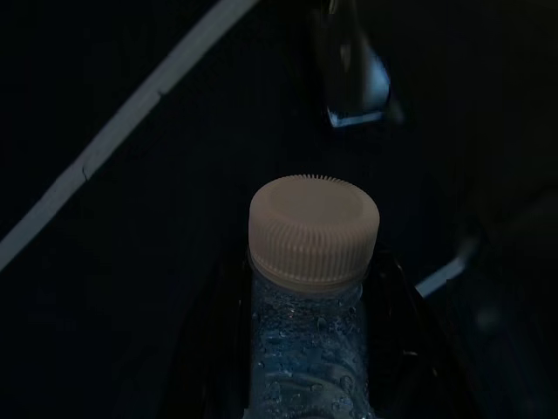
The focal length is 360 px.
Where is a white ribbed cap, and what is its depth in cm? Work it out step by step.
Location: (312, 226)
Edge pixels: (249, 227), (375, 240)
Span in pixels = √((375 − 249)² + (240 − 227)²) = 127 px
True span ≈ 2.6 cm
Distance = focal length × true span ÷ span in pixels = 360 × 2.6 ÷ 127 = 7.4 cm
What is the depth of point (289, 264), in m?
0.070
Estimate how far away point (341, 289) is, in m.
0.073
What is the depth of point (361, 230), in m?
0.071
